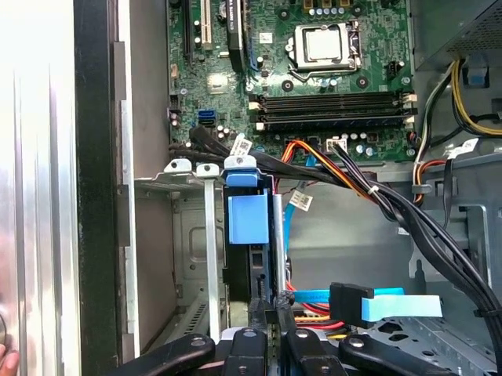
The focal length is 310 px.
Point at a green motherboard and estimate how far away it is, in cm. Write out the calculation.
Position in the image: (205, 81)
Edge pixels: (169, 81), (411, 81)
Span in the image = 411 - 169 = 242 px
Actual span ~ 24.6 cm
Distance from the camera = focal length * actual span / span in the image = 310 * 24.6 / 242 = 31.5 cm
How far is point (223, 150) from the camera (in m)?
0.250
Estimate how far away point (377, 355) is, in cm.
10.1
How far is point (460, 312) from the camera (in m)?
0.258
